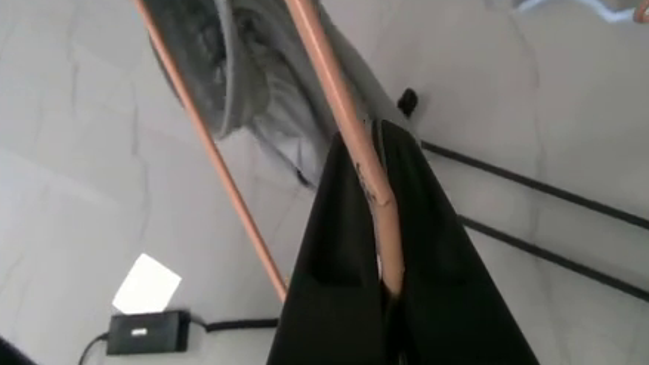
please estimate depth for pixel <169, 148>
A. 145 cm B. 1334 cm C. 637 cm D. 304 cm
A
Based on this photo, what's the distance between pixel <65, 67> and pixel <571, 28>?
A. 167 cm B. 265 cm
A
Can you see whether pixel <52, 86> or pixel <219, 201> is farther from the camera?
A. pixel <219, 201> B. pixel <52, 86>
B
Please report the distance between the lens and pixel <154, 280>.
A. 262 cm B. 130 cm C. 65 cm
B
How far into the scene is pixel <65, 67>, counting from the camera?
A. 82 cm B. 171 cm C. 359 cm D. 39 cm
B
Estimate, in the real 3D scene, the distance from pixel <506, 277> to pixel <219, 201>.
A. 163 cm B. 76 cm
B
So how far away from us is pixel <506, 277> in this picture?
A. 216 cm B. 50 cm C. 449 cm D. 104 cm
D
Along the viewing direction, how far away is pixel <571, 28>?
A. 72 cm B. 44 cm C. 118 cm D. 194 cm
C
